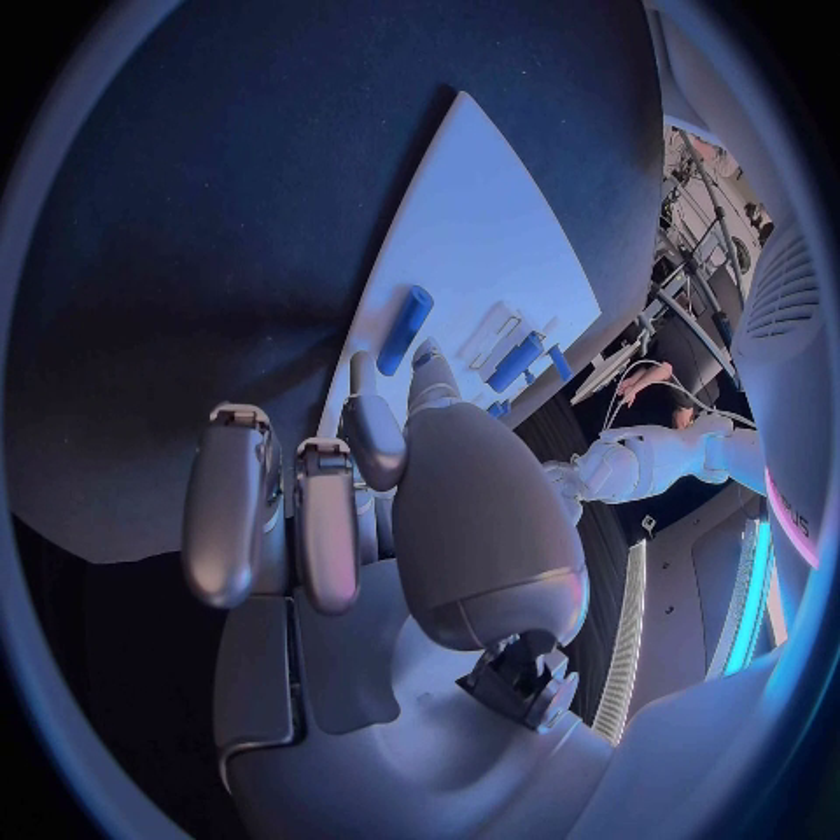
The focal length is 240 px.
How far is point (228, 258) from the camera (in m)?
0.07
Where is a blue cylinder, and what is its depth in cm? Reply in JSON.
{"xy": [419, 301], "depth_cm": 11.6}
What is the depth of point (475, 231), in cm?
11.2
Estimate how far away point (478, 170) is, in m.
0.09
